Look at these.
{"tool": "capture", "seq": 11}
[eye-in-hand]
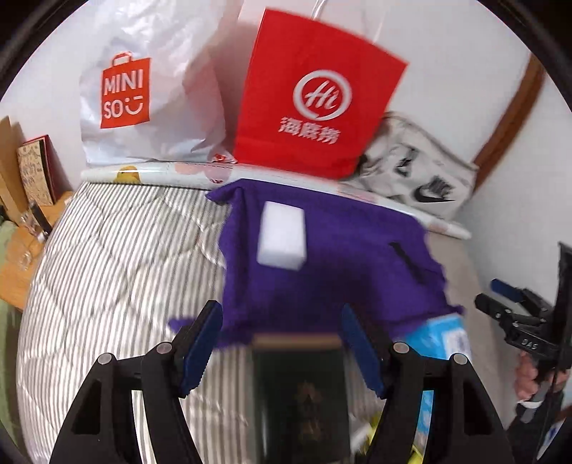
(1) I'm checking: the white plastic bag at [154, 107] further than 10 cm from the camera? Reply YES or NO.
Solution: YES
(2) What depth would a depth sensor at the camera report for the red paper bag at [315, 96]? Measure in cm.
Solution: It's about 26.6 cm away.
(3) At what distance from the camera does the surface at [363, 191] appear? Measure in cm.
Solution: Its depth is about 36.5 cm.
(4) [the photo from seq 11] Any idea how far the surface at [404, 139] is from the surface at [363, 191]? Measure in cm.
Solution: It's about 14.5 cm.
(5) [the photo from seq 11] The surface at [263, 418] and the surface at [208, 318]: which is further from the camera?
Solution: Farther: the surface at [263, 418]
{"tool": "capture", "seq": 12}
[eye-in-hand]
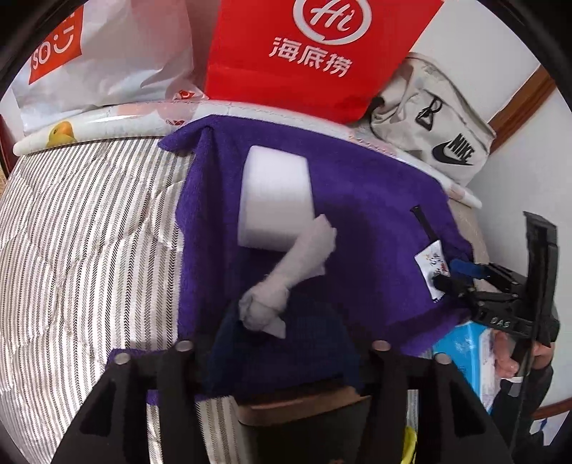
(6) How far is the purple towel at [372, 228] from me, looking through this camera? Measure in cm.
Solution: The depth is 21.7 cm.
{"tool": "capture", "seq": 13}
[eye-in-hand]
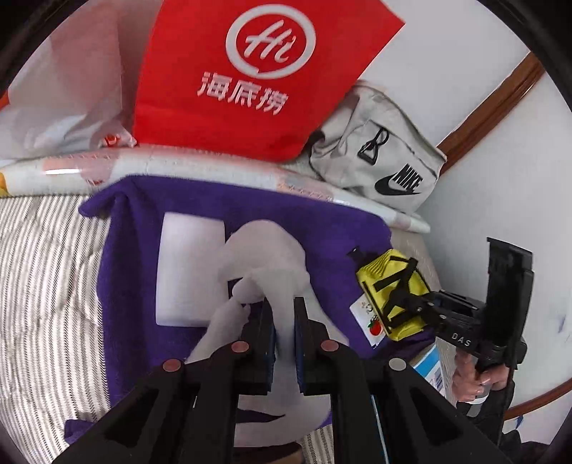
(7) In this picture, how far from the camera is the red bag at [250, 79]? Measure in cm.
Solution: I'd say 17.1 cm.
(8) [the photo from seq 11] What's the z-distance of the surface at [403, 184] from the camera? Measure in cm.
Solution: It's 37.9 cm away.
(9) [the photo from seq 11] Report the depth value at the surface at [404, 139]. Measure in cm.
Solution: Roughly 34.1 cm from the viewpoint.
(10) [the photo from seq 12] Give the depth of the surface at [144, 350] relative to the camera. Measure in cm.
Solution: 11.3 cm.
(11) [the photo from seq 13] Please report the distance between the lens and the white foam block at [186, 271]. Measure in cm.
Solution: 13.5 cm.
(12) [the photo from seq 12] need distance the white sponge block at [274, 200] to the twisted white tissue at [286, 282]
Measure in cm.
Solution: Somewhere around 5.7 cm.
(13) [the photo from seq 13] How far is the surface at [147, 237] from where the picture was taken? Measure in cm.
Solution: Close to 15.0 cm.
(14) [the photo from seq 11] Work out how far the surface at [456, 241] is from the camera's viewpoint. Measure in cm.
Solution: Maybe 47.4 cm.
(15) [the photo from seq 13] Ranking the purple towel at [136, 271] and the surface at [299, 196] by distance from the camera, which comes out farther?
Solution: The more distant is the surface at [299, 196].
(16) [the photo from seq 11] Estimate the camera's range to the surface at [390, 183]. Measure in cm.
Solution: Its depth is about 38.3 cm.
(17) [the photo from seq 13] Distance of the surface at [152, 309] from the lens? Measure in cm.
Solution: That's 13.5 cm.
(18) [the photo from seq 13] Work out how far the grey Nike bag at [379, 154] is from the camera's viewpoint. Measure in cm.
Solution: Estimated at 29.2 cm.
